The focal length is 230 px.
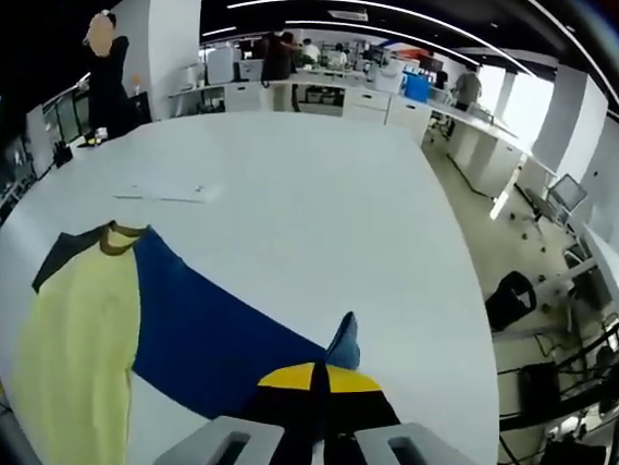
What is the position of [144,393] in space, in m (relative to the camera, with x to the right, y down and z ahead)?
(-0.163, 0.149, 0.137)

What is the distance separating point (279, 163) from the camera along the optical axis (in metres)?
0.460

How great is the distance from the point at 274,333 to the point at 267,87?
7.175 ft

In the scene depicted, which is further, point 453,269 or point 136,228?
point 136,228

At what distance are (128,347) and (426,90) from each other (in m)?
2.477

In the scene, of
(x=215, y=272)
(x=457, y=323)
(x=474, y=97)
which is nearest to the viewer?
(x=457, y=323)

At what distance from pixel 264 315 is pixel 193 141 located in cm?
59.7

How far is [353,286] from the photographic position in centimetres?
24.2

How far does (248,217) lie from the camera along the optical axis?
1.093 feet

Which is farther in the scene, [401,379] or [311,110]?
[311,110]

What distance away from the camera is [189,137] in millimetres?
611

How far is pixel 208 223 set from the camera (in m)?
0.325

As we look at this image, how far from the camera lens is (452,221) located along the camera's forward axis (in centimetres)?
34.8

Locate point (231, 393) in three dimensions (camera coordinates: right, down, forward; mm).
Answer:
(-69, 135, 153)

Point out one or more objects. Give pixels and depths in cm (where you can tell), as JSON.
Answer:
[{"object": "blue cuff", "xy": [342, 344]}, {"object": "thin pale strip", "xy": [168, 194], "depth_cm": 38.5}, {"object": "blue sleeve", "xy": [217, 332], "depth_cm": 19.2}, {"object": "black chair", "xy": [509, 295], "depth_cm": 86.1}]

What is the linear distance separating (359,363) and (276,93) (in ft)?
8.722

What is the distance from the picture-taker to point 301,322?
211 mm

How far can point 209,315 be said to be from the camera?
20.4cm
